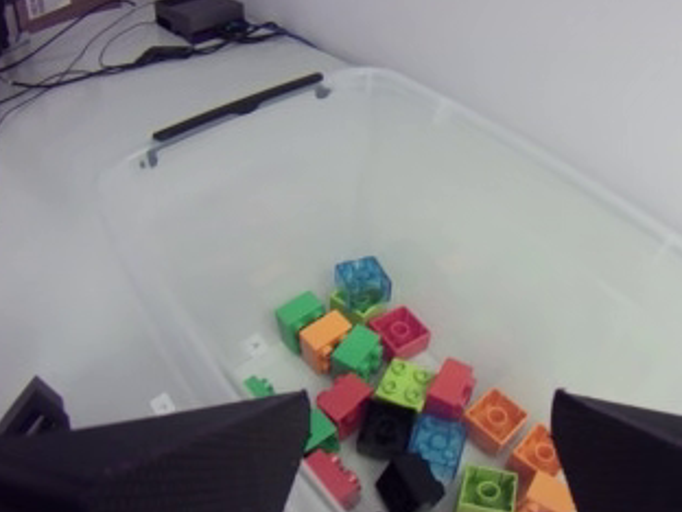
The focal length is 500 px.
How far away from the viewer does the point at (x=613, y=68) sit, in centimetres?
The distance from the camera to the point at (x=613, y=68) is 41.8 cm.

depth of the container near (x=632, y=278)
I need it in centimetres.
The container near (x=632, y=278) has a depth from the camera of 20.0 cm.

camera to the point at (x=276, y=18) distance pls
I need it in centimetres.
The estimated depth of the point at (x=276, y=18) from the camera is 88.5 cm.

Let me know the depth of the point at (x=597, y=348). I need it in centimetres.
The point at (x=597, y=348) has a depth from the camera of 22.9 cm.

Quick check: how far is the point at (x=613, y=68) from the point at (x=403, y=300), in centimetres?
A straight line from the point at (x=613, y=68) to the point at (x=403, y=300) would be 32.0 cm long.

